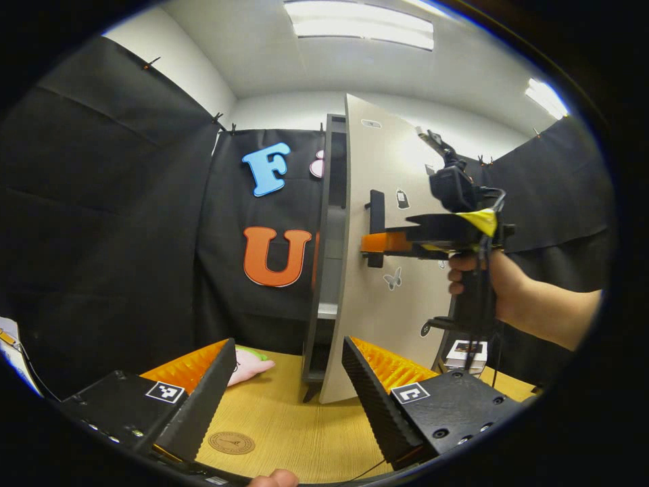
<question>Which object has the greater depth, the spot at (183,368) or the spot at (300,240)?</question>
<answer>the spot at (300,240)</answer>
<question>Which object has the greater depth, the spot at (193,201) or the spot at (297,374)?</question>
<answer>the spot at (193,201)</answer>
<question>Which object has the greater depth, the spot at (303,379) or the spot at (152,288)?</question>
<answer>the spot at (152,288)</answer>
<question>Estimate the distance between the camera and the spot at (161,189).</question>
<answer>~689 millimetres</answer>
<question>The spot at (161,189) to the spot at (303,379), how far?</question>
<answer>~941 millimetres</answer>
